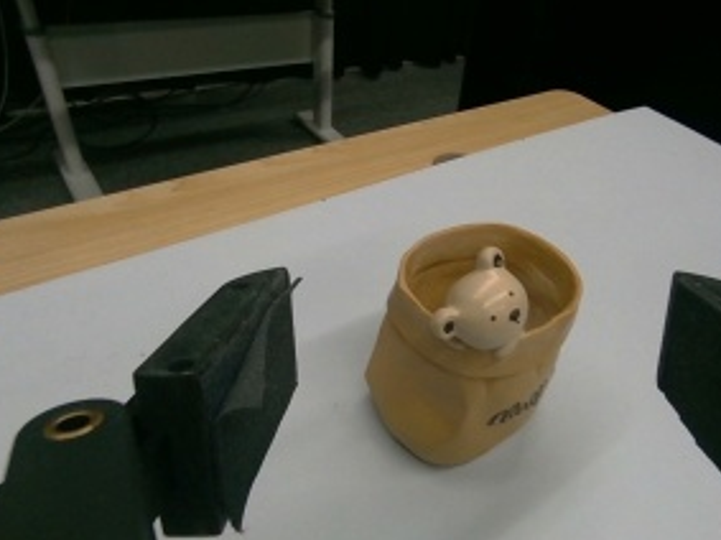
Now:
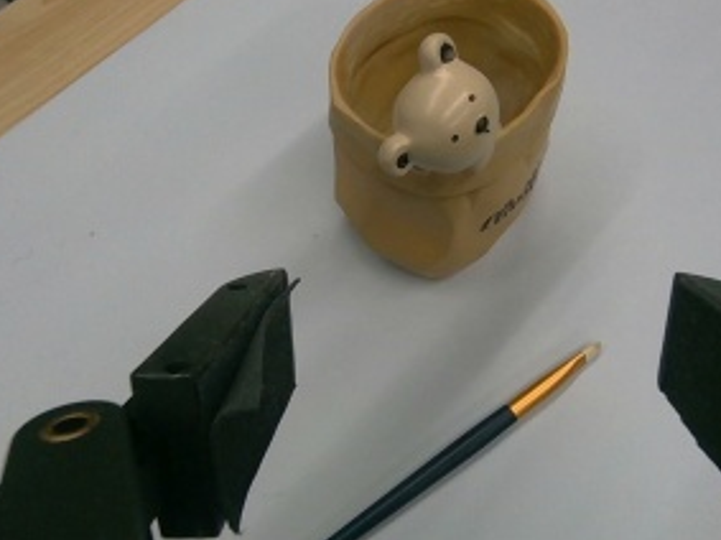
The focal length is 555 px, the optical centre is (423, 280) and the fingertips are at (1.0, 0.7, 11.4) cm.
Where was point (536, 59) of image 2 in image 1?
[554, 300]
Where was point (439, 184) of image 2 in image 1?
[467, 362]
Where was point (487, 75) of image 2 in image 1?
[523, 287]
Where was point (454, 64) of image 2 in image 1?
[501, 270]
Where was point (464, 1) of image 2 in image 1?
[507, 249]
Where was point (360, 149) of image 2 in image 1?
[410, 321]
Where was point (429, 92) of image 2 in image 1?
[480, 282]
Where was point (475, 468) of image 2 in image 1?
out of view
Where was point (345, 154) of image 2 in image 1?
[392, 328]
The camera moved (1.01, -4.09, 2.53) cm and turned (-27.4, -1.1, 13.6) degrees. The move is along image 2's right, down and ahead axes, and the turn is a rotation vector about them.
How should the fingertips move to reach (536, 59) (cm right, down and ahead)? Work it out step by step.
Same point in image 1: (554, 300)
Lens distortion: small
Corrected for the turn = (554, 300) rotated by (27.4, 1.1, -13.6) degrees = (549, -20)
Disparity in y = -20 - 59 = -79 px
Pixels from centre = -20 - 280 = -300 px
Depth = (focal length * move down - pixels from centre * move ahead) / disparity = (555 * (-4.09) - (-300) * 2.53) / (-79) = (-2269.95 - (-759)) / (-79) = -1510.95 / (-79) = 19.1 cm
Right of the camera = (x - centre x) * depth / focal length = (536 - 423) * 19.1 / 555 = 3.9 cm
Down from the camera = (y - centre y) * depth / focal length = (59 - 280) * 19.1 / 555 = -7.6 cm
From the fingertips = (right, down, depth) - fingertips = (3.9, -7.6, 19.1) - (1.0, 0.7, 11.4) = (2.9, -8.3, 7.7) cm
Would the fingertips close on that exact spot? no
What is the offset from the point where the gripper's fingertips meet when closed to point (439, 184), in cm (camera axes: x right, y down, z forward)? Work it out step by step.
Same point in image 1: (467, 362)
Lens distortion: small
Corrected for the turn = (467, 362) rotated by (27.4, 1.1, -13.6) degrees = (466, 76)
Disparity in y = 76 - 184 = -108 px
Pixels from centre = 76 - 280 = -204 px
Depth = (focal length * move down - pixels from centre * move ahead) / disparity = (555 * (-4.09) - (-204) * 2.53) / (-108) = (-2269.95 - (-516.12)) / (-108) = -1753.83 / (-108) = 16.2 cm
Right of the camera = (x - centre x) * depth / focal length = (439 - 423) * 16.2 / 555 = 0.5 cm
Down from the camera = (y - centre y) * depth / focal length = (184 - 280) * 16.2 / 555 = -2.8 cm
From the fingertips = (right, down, depth) - fingertips = (0.5, -2.8, 16.2) - (1.0, 0.7, 11.4) = (-0.5, -3.5, 4.8) cm
Would the fingertips close on that exact spot? no
